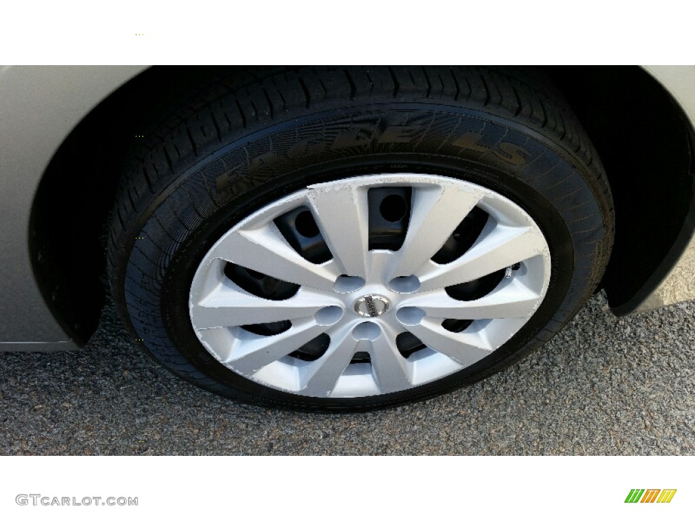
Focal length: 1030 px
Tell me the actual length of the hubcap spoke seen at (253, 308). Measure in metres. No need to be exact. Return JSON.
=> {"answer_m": 0.2}
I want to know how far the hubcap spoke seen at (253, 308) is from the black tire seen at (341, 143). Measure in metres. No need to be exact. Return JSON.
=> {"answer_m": 0.3}
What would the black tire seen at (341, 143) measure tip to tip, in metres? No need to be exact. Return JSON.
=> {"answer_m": 0.6}
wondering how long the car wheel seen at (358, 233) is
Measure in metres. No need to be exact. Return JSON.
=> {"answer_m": 0.6}
